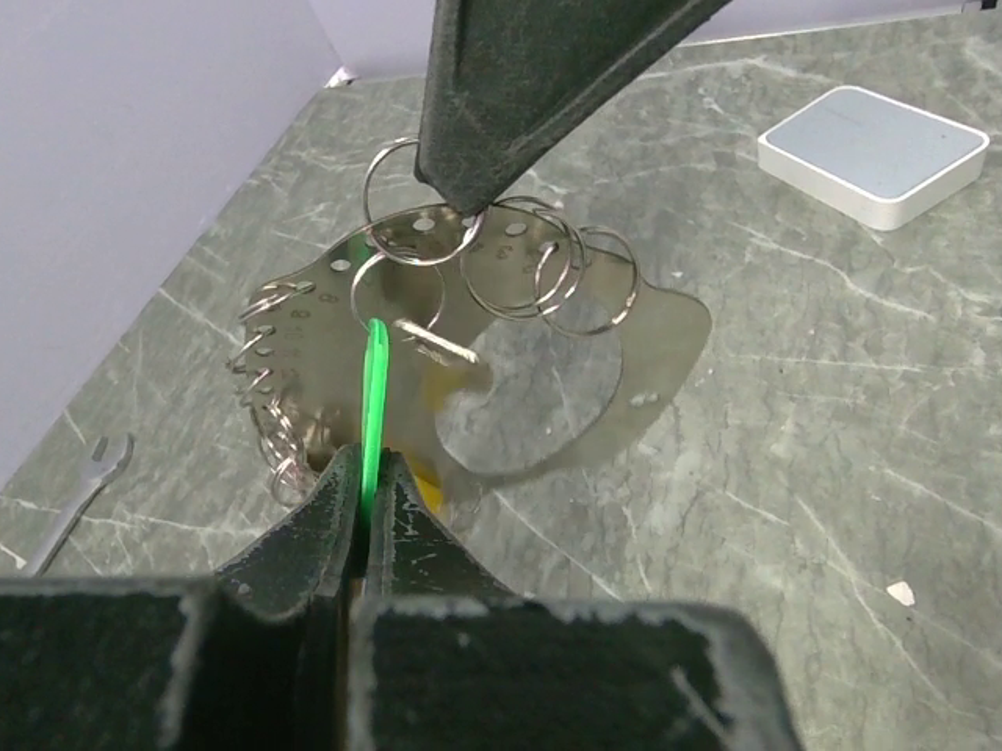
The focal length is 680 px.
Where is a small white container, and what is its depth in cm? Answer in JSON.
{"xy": [872, 155], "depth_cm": 39.5}
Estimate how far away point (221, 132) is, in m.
0.721
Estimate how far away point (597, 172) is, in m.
0.518
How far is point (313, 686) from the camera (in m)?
0.051
